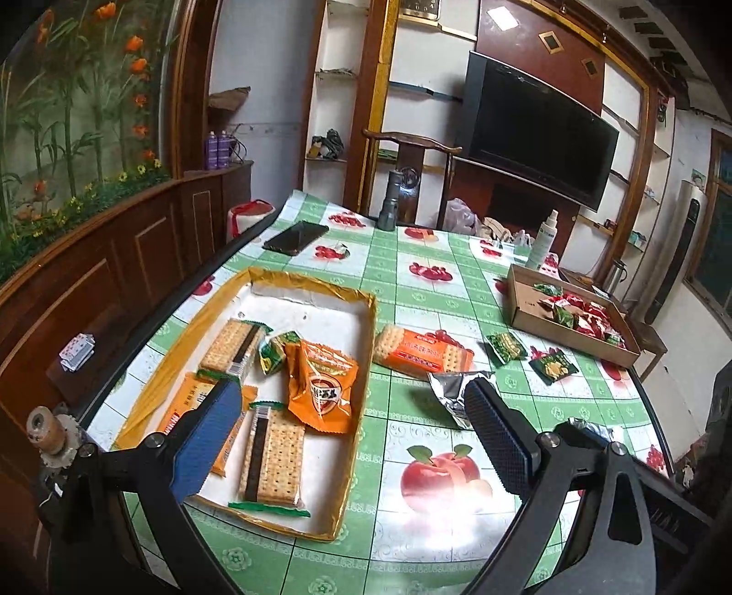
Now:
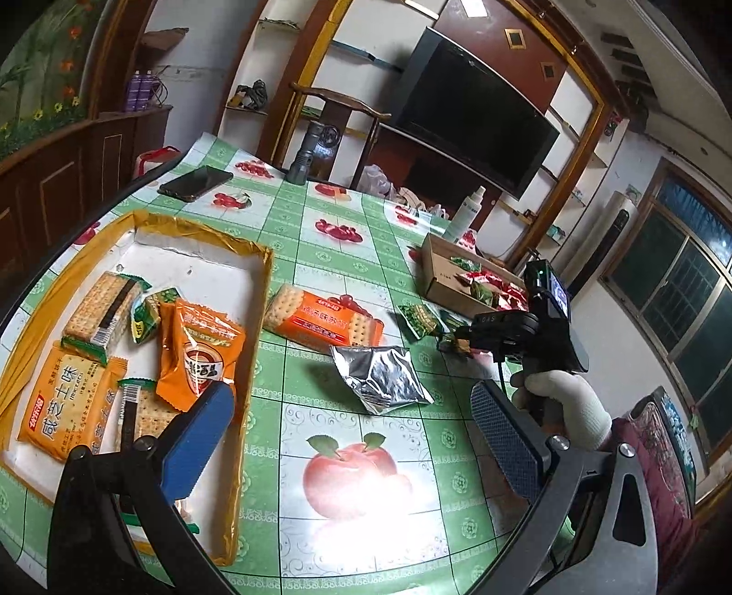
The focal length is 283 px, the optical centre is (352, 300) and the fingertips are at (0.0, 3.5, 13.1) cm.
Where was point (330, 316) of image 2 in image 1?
[427, 349]
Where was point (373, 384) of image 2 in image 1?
[463, 402]
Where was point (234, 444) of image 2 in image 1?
[347, 451]
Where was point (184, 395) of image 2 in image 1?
[310, 413]
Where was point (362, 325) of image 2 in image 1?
[455, 354]
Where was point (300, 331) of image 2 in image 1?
[402, 362]
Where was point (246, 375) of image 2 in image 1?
[359, 398]
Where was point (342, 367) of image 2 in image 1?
[438, 390]
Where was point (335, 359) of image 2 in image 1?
[432, 384]
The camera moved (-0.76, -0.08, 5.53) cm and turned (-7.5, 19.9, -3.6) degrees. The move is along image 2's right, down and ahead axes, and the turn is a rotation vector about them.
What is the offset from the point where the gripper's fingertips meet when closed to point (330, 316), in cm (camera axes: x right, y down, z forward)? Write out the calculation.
In image 1: (427, 349)
Lens distortion: small
Corrected for the turn = (427, 349) rotated by (7.5, -19.9, 3.6) degrees = (325, 312)
Disparity in x = 325 − 330 = -5 px, too small to triangulate
Estimated depth ≈ 28.5 cm
Right of the camera = (x − centre x) × depth ÷ focal length = (330 − 352) × 28.5 ÷ 283 = -2.2 cm
Down from the camera = (y − centre y) × depth ÷ focal length = (316 − 300) × 28.5 ÷ 283 = 1.6 cm
Offset = (right, down, depth) − fingertips = (-2.2, 1.6, 28.5) − (0.0, 3.5, 13.1) = (-2.2, -1.9, 15.4) cm
Between the fingers? no
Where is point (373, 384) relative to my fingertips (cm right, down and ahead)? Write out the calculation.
In image 1: (463, 402)
Lens distortion: too large to triangulate
Estimated depth ≈ 23.1 cm
Right of the camera ≈ 1.8 cm
Down from the camera ≈ 7.1 cm
Offset = (right, down, depth) − fingertips = (1.8, 7.1, 23.1) − (0.0, 3.5, 13.1) = (1.8, 3.6, 10.0) cm
Between the fingers? no
